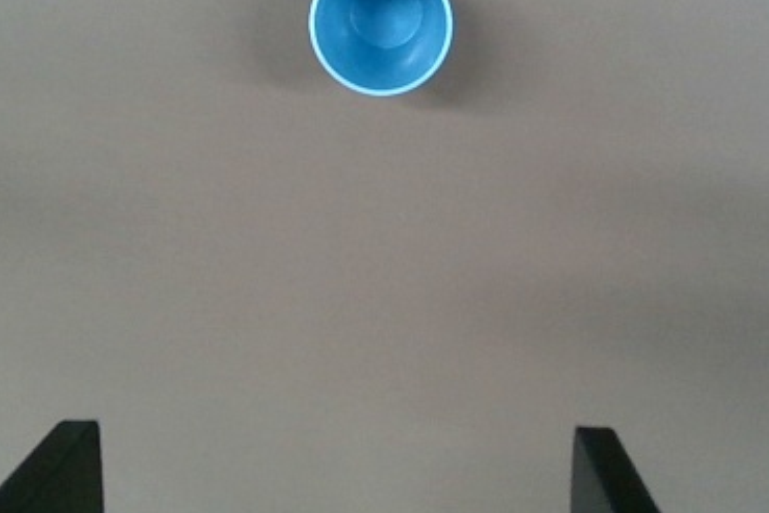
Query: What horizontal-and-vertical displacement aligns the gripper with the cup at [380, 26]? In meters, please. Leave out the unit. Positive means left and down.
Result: (-0.003, -0.098)
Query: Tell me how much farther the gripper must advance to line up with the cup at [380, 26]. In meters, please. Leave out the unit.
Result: 0.396
